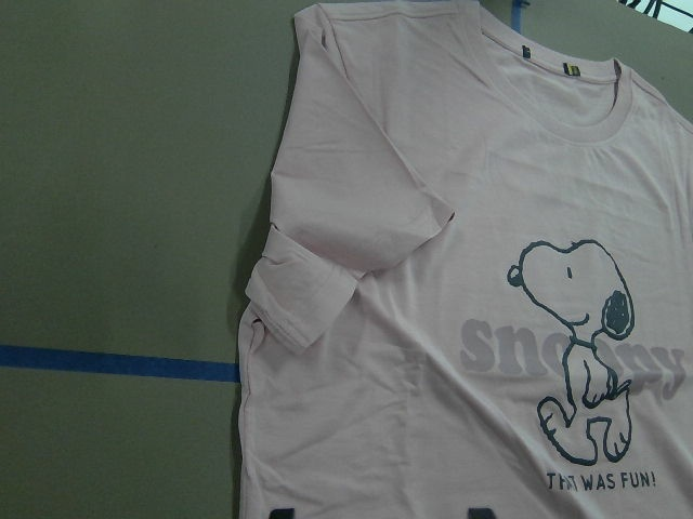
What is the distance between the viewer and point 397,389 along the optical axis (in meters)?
0.307

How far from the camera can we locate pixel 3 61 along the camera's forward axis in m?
0.276

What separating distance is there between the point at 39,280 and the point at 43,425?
7.1 cm

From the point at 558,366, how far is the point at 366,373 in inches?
5.80

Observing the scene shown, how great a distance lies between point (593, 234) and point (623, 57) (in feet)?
0.679

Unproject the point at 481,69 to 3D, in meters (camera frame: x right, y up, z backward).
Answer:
(0.110, 0.158, -0.413)

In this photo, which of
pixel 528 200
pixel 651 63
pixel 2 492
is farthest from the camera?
pixel 651 63

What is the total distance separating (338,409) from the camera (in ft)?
0.953

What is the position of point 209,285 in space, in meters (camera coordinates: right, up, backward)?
(-0.078, -0.013, -0.286)

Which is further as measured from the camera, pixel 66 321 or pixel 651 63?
pixel 651 63

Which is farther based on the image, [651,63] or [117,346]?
[651,63]

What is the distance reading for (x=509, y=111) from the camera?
411mm

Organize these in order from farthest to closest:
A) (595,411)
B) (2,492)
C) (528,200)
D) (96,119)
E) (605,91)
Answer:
(605,91) → (528,200) → (595,411) → (96,119) → (2,492)

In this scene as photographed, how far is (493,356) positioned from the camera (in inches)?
13.40

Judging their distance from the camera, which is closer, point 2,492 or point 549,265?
point 2,492

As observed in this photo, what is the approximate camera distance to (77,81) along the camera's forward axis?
28.9 centimetres

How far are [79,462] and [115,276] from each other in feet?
0.304

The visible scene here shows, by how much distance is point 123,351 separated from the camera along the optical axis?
0.850ft

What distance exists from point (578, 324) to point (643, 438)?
3.70 inches

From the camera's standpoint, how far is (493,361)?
1.112ft

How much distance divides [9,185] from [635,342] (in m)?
0.435

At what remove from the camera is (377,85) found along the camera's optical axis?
14.52 inches

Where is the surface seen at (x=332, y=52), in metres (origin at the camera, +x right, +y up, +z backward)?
(-0.010, 0.151, -0.362)
